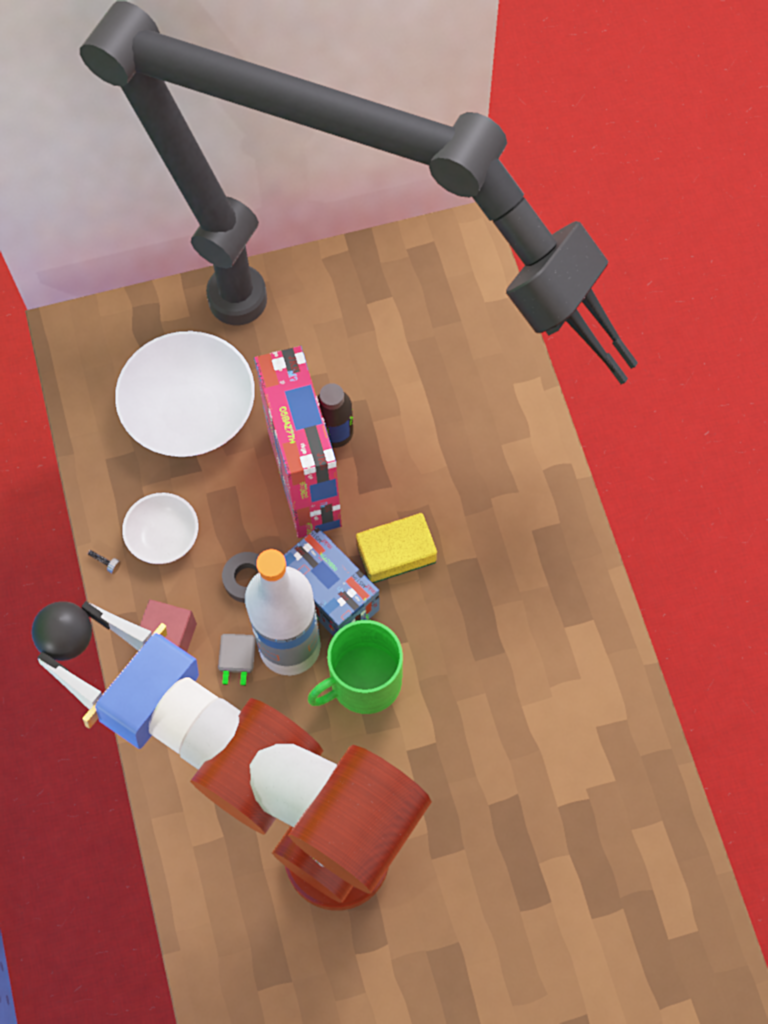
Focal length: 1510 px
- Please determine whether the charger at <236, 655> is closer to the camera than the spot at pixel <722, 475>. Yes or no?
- yes
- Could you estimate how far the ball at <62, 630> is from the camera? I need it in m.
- 1.56m
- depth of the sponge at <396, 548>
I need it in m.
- 1.88m
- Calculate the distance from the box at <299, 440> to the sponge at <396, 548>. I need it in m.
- 0.21m
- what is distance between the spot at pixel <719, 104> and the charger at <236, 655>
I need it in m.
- 1.70m
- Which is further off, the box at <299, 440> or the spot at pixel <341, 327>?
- the spot at pixel <341, 327>
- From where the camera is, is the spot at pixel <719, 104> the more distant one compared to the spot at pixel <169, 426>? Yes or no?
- yes
